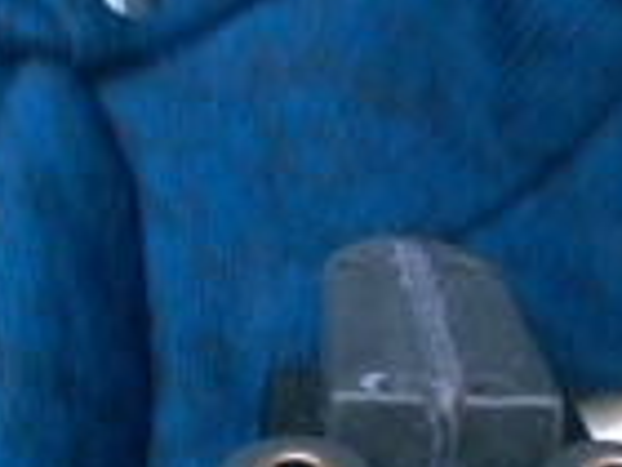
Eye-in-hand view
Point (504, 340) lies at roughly 8.5 cm from the camera.
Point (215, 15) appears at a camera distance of 15.9 cm.
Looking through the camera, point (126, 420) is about 12.3 cm away.
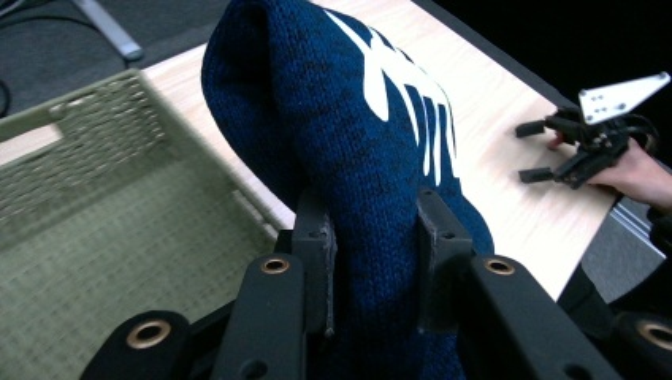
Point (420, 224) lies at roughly 8.6 cm from the camera.
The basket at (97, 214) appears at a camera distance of 36.9 cm.
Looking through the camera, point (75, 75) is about 128.4 cm away.
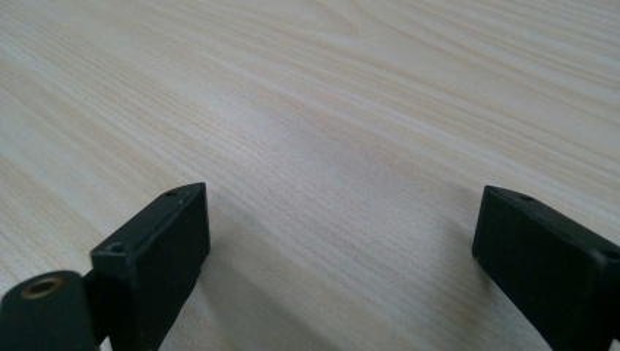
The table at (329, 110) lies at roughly 12.9 cm from the camera.
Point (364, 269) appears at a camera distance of 10.0 cm.
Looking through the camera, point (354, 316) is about 9.3 cm away.
